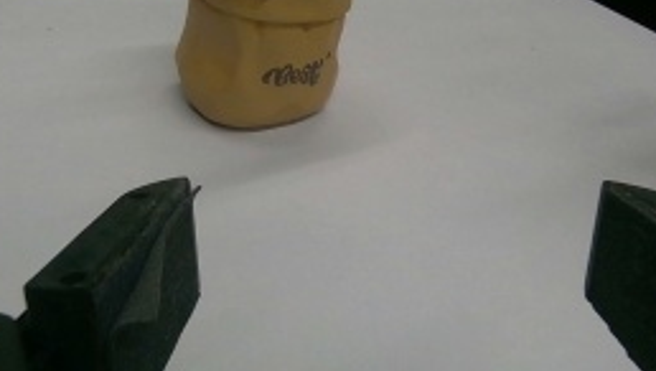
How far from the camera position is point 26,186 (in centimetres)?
22.5

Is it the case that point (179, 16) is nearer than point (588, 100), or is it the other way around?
point (179, 16)

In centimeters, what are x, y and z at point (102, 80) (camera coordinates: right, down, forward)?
(-11.9, -5.6, 29.4)

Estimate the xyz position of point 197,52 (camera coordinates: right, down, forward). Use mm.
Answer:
(-63, -64, 268)

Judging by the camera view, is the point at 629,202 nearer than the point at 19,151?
Yes

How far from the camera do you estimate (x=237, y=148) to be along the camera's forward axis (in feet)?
0.890

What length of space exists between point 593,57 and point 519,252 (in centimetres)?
29.0

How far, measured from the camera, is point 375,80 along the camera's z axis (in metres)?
0.356

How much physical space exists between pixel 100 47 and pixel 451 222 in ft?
0.724

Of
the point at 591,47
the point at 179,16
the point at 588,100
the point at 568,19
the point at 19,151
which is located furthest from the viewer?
the point at 568,19

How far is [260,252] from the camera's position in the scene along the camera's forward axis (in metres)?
0.222

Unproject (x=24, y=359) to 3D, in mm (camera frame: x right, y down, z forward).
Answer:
(-34, 19, 62)

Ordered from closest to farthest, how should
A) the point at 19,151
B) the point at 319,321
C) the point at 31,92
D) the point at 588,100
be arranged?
the point at 319,321
the point at 19,151
the point at 31,92
the point at 588,100

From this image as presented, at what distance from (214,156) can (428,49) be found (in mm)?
214

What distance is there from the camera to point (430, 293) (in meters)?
0.224

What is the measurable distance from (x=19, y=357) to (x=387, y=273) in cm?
17.8

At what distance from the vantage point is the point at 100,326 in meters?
0.067

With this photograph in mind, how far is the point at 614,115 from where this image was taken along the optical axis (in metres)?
0.389

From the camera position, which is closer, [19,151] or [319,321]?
[319,321]

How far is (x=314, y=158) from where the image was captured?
0.278m

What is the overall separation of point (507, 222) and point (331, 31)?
0.127 metres

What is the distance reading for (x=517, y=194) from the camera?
29.1 centimetres

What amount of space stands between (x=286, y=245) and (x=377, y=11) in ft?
0.911
